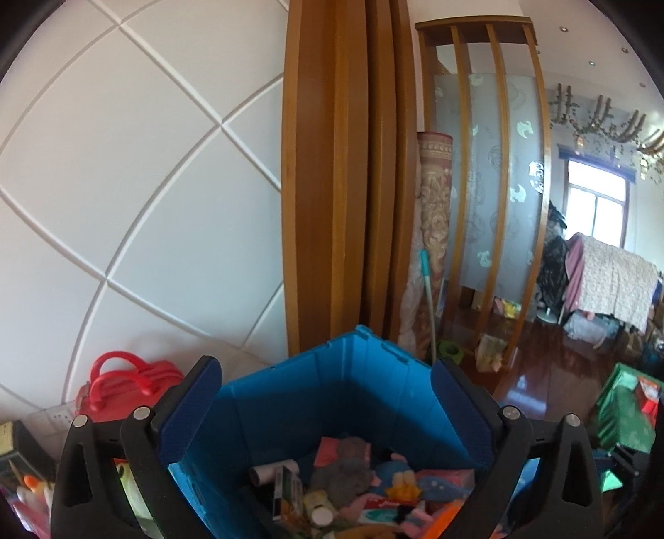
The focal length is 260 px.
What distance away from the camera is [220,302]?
61.5 cm

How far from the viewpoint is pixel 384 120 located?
0.62 meters

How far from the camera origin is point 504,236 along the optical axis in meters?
1.02

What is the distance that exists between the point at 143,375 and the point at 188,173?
0.43m

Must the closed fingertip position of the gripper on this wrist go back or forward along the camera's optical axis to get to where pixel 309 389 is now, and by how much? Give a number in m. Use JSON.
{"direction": "forward", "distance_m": 0.338}

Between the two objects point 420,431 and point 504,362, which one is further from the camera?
point 504,362

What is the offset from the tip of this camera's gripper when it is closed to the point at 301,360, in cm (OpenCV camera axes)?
(-4.7, 10.2, 30.8)

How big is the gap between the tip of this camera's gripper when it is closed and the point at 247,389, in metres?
0.31

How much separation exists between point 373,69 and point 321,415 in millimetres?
924

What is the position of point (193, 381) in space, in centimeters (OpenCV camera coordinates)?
(-5.3, 3.9, 8.6)

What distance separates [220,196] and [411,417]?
0.62m

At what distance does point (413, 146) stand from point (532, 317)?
9.789 feet

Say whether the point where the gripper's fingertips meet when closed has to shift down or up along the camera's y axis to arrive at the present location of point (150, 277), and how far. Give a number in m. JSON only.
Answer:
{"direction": "up", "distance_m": 0.049}

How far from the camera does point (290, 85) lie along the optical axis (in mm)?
460

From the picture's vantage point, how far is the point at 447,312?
1.32m

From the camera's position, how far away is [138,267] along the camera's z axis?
44.1 cm

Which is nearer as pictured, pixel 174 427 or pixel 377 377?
pixel 174 427

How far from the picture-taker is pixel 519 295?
1.04 m

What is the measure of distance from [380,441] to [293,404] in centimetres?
22.8

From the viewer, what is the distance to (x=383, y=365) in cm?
46.6

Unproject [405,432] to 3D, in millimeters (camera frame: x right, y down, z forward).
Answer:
(156, 300, 437)

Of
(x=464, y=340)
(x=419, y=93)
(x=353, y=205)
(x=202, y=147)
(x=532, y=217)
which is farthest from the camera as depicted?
(x=464, y=340)

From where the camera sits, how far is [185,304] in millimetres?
546

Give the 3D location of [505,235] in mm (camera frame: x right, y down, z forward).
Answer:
(872, -236, 1026)

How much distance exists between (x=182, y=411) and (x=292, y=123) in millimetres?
581

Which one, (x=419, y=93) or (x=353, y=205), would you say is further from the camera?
(x=419, y=93)

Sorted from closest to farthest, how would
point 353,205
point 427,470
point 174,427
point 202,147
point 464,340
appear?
1. point 174,427
2. point 427,470
3. point 202,147
4. point 353,205
5. point 464,340
